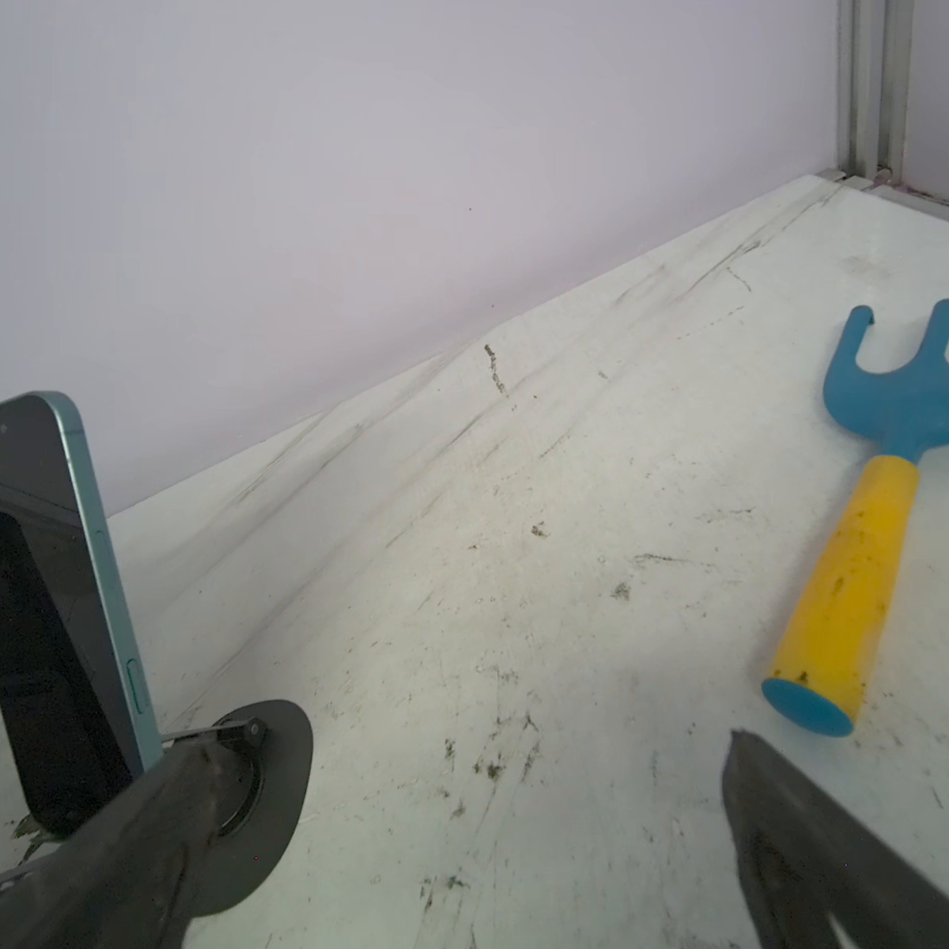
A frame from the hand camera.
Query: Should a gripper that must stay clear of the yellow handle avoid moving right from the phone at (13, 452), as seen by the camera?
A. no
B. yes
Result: B
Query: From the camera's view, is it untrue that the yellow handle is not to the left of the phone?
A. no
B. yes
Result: A
